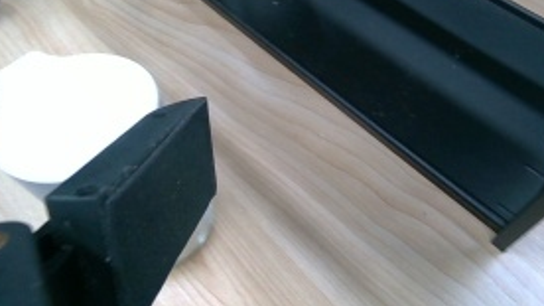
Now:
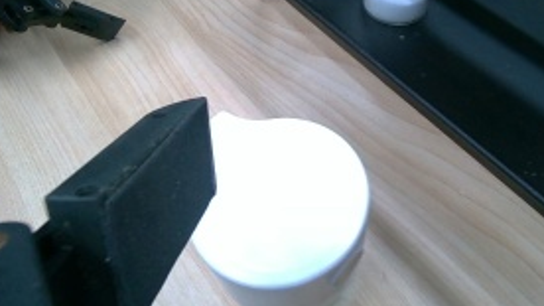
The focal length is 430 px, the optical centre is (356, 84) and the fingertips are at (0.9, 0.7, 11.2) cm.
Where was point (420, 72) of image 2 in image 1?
[289, 33]
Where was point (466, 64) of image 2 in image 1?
[333, 24]
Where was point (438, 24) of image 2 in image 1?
out of view
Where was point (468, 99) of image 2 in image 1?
[331, 54]
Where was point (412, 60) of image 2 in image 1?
[284, 23]
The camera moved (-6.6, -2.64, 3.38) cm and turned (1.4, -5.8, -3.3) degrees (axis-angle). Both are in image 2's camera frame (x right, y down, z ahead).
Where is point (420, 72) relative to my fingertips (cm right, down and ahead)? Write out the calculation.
Match in image 1: (289, 33)
Lens distortion: small
Corrected for the turn = (289, 33) rotated by (-1.4, 5.8, 3.3) degrees = (336, 42)
Disparity in x = 336 - 420 = -84 px
Pixels from centre = 336 - 356 = -20 px
Depth = (focal length · move right - pixels from centre · move ahead) / disparity = (430 · (-6.6) - (-20) · 3.38) / (-84) = (-2838 - (-67.6)) / (-84) = -2770.4 / (-84) = 33.0 cm
Right of the camera = (x - centre x) · depth / focal length = (420 - 356) · 33.0 / 430 = 4.9 cm
Down from the camera = (y - centre y) · depth / focal length = (72 - 84) · 33.0 / 430 = -0.9 cm
From the fingertips = (right, down, depth) - fingertips = (4.9, -0.9, 33.0) - (0.9, 0.7, 11.2) = (4.0, -1.6, 21.8) cm
Between the fingers? no
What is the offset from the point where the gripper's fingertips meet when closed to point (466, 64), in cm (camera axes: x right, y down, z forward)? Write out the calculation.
Match in image 1: (333, 24)
Lens distortion: small
Corrected for the turn = (333, 24) rotated by (-1.4, 5.8, 3.3) degrees = (380, 35)
Disparity in x = 380 - 466 = -86 px
Pixels from centre = 380 - 356 = 24 px
Depth = (focal length · move right - pixels from centre · move ahead) / disparity = (430 · (-6.6) - 24 · 3.38) / (-86) = (-2838 - 81.12) / (-86) = -2919.12 / (-86) = 33.9 cm
Right of the camera = (x - centre x) · depth / focal length = (466 - 356) · 33.9 / 430 = 8.7 cm
Down from the camera = (y - centre y) · depth / focal length = (64 - 84) · 33.9 / 430 = -1.6 cm
From the fingertips = (right, down, depth) - fingertips = (8.7, -1.6, 33.9) - (0.9, 0.7, 11.2) = (7.8, -2.3, 22.7) cm
Between the fingers? no
